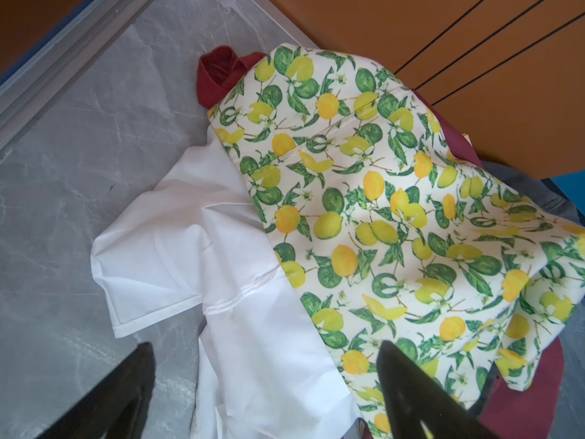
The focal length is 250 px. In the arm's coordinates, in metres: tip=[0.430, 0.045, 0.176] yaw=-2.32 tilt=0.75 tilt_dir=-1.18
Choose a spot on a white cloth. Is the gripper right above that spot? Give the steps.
White cloth: at (185, 252)
Where the gripper would land: (218, 314)
Gap right in the picture ≈ -0.026 m
Gap up in the picture ≈ 0.043 m
Picture right, in the arm's axes = (cos(yaw), sin(yaw)) = (cos(-2.32), sin(-2.32)) = (-0.681, -0.732)
Picture up, in the arm's axes = (-sin(yaw), cos(yaw)) = (0.732, -0.681)
Move = gap right × picture right + gap up × picture up = -0.026 × (-0.681, -0.732) + 0.043 × (0.732, -0.681) = (0.049, -0.010) m
New position = tip + move = (0.430, 0.045) + (0.049, -0.010) = (0.479, 0.035) m
Distance to move = √(0.049² + (-0.010)²) = 0.050 m
Lined up (within 0.02 m)? 0.050 ≥ 0.02, so no
